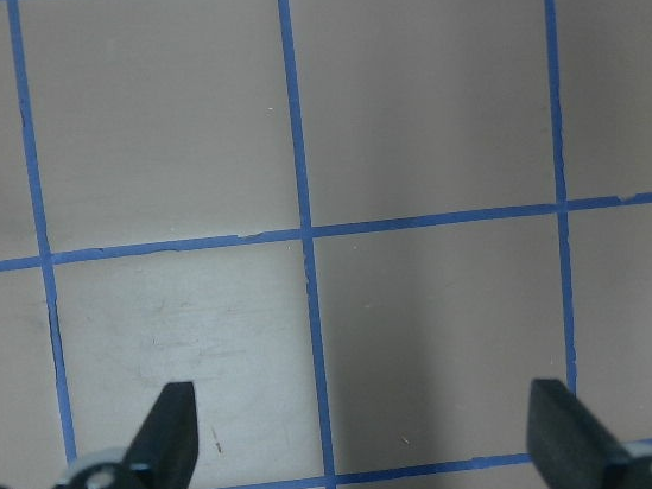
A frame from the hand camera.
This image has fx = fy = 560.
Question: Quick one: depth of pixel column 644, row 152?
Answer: 522 mm.

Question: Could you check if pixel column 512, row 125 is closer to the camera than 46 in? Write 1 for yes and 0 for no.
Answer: 1

